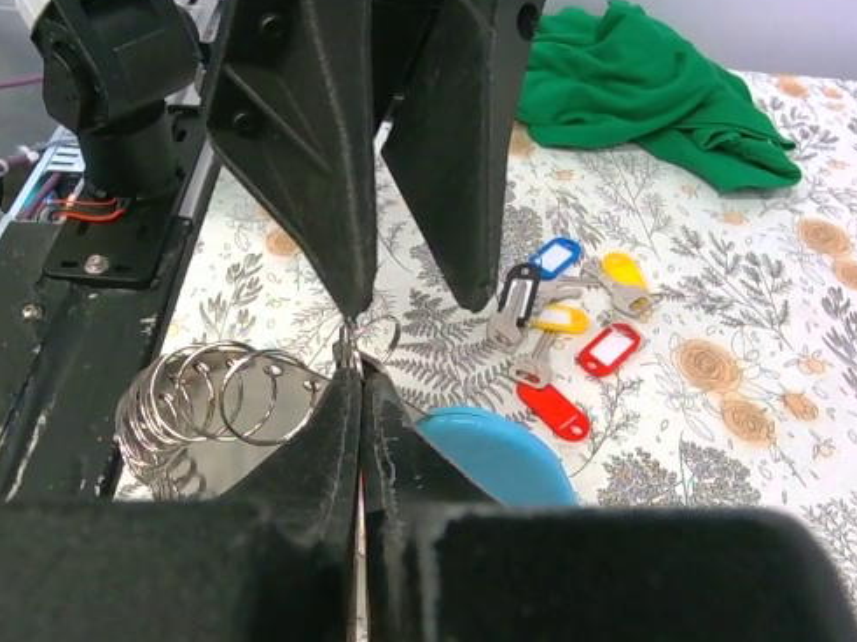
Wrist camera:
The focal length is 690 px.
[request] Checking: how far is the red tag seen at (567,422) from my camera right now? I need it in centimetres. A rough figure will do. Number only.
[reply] 39
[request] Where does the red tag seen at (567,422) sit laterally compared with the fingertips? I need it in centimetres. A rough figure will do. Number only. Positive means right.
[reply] 11
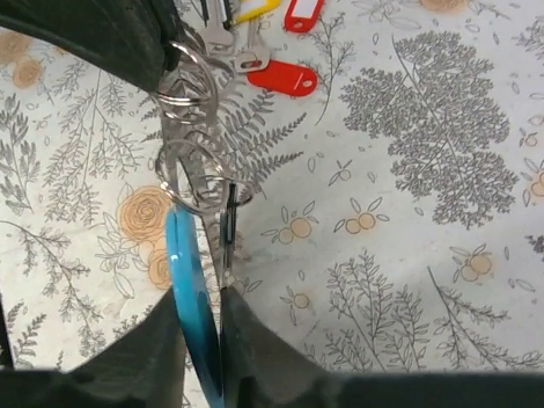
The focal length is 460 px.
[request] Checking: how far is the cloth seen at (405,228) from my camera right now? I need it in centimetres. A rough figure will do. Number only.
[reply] 25
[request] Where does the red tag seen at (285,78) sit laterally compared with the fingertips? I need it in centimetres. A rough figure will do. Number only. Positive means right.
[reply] 5
